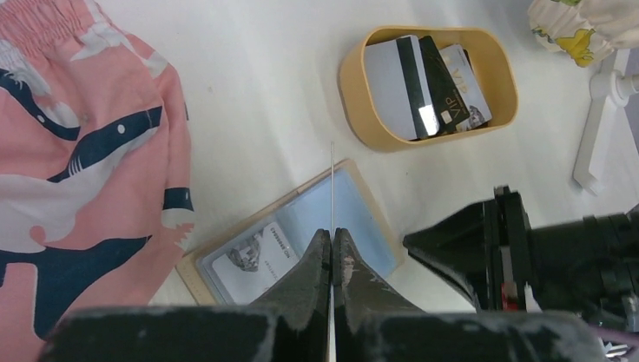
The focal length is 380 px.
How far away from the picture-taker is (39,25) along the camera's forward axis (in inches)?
7.76

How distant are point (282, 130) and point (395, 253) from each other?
0.465 ft

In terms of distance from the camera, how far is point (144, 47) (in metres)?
0.215

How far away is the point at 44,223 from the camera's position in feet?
0.556

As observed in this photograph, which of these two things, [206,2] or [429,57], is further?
[429,57]

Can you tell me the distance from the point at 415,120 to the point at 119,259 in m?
0.245

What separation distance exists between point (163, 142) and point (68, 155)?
0.060 m

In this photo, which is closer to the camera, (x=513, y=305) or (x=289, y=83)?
(x=513, y=305)

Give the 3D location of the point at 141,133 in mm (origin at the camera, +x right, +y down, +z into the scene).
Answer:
(-96, -26, 208)

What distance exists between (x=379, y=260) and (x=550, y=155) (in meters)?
0.301

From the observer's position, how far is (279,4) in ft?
1.031

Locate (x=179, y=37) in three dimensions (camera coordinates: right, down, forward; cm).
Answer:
(-10.0, -10.2, 27.3)

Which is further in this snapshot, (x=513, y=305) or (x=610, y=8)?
(x=610, y=8)

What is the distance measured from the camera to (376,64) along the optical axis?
31.7cm

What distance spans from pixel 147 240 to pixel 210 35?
0.171 metres

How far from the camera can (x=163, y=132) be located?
0.664 ft

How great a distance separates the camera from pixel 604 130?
495 millimetres

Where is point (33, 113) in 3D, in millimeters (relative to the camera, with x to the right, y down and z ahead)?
(-148, -35, 201)

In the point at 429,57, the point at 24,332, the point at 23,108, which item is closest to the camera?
the point at 24,332

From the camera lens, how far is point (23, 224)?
0.164 metres

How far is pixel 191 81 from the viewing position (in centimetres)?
27.2

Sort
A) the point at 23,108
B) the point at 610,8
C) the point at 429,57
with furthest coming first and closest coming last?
the point at 429,57, the point at 610,8, the point at 23,108

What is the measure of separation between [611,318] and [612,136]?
1.500 feet
